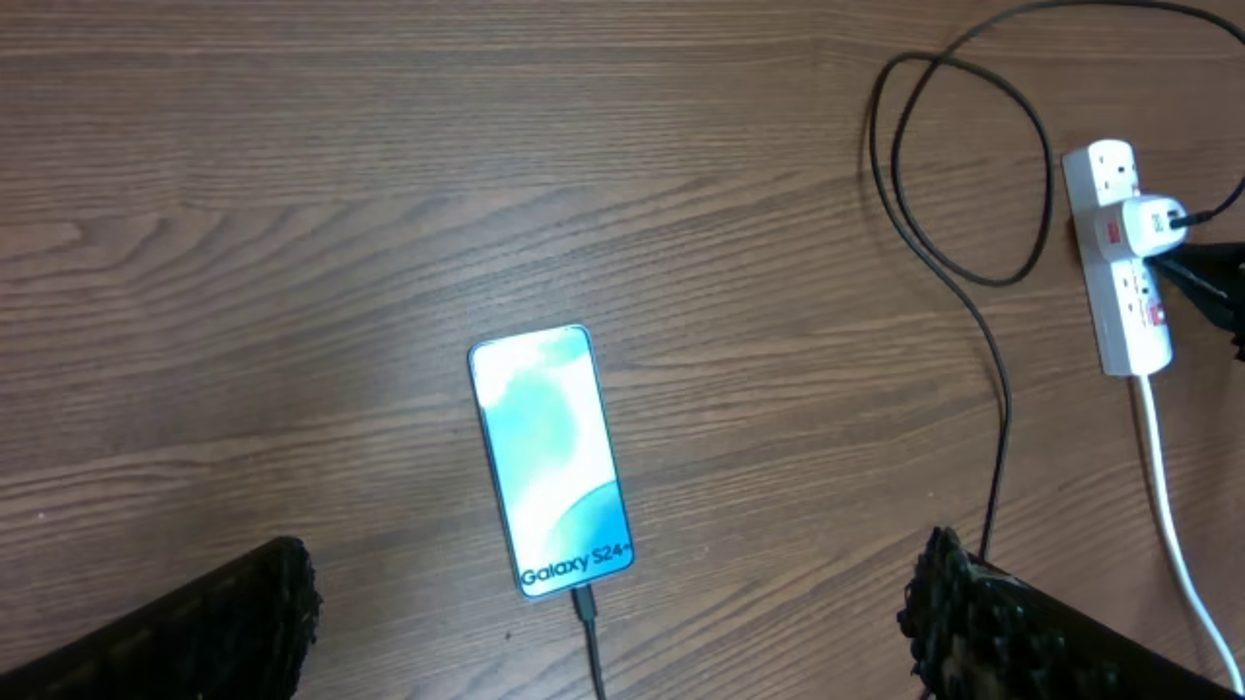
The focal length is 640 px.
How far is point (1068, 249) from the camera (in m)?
0.56
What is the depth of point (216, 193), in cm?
34.5
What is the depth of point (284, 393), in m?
0.35
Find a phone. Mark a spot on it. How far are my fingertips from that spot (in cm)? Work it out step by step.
Where the fingertips would meet: at (617, 575), depth: about 9.5 cm
Phone: at (533, 368), depth: about 38.9 cm
Forward = object depth - fingertip depth = 38.9 - 9.5 = 29.4 cm
Right of the fingertips: about -5.4 cm
Down from the fingertips: about -2.3 cm
Distance = sqrt(forward^2 + right^2 + down^2) = sqrt(29.4^2 + (-5.4)^2 + (-2.3)^2) = 30.0 cm
